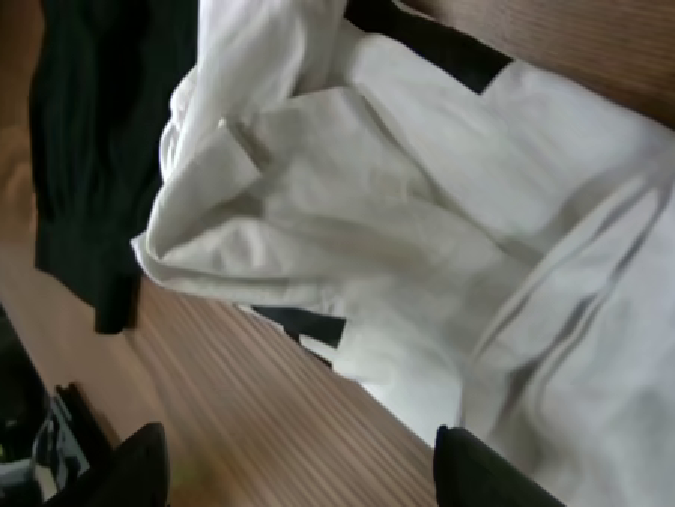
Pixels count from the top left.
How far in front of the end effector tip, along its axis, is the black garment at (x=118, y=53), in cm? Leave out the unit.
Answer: 34.1
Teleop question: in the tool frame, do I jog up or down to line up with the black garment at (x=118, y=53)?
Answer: up
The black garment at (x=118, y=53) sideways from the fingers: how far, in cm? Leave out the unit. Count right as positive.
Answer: -15.5
